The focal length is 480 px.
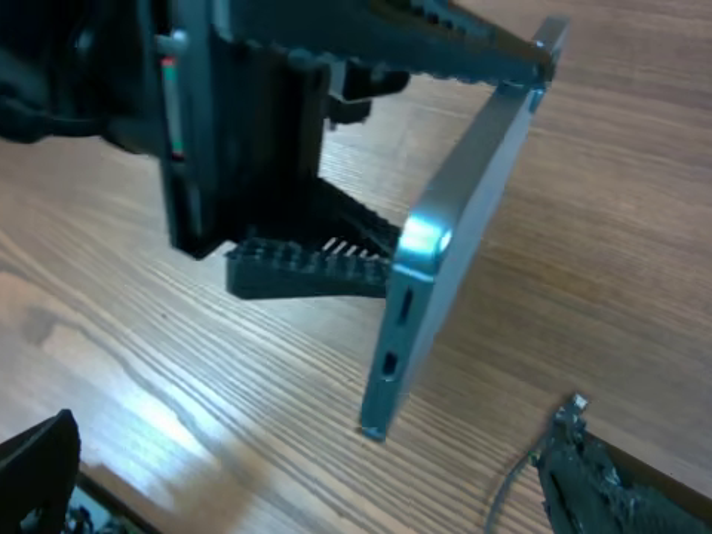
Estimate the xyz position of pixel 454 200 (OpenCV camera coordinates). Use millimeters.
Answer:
(16, -11, 81)

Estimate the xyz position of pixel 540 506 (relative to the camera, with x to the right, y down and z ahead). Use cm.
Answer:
(13.3, 17.4, 36.2)

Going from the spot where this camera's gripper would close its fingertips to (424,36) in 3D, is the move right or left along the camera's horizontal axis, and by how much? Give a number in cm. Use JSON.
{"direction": "right", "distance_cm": 2.5}

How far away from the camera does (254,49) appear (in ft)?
0.448

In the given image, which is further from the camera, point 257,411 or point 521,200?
point 257,411

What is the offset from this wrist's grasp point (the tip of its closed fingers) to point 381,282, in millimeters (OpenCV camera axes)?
(18, -29, 72)

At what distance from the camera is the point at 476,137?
3.87 inches

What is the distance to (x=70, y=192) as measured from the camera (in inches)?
20.58

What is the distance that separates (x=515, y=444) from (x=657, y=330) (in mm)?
129

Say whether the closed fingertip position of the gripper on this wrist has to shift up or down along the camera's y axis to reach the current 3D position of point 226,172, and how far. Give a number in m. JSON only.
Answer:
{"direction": "up", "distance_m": 0.064}

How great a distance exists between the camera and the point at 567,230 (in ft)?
1.260

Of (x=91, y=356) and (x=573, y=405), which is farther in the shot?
(x=91, y=356)

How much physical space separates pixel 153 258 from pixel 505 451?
369 mm

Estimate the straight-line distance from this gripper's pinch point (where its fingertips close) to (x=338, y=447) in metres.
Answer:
0.333

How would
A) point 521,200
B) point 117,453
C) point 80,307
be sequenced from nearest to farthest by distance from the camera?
point 521,200 → point 117,453 → point 80,307

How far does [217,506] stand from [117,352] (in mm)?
184

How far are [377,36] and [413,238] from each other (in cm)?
6.0

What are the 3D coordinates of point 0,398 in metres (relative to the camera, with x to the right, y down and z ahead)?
(-0.406, 0.151, 0.510)

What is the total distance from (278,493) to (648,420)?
0.292 metres

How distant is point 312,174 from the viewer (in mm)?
203

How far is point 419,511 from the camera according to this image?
383mm

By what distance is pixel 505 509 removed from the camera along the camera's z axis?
36.7 cm

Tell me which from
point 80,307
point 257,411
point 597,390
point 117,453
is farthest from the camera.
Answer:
point 80,307

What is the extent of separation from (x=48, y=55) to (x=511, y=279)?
337mm

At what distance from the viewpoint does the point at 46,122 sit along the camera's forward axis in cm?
16.1

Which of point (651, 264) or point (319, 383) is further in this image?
point (319, 383)

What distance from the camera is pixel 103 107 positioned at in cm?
16.2
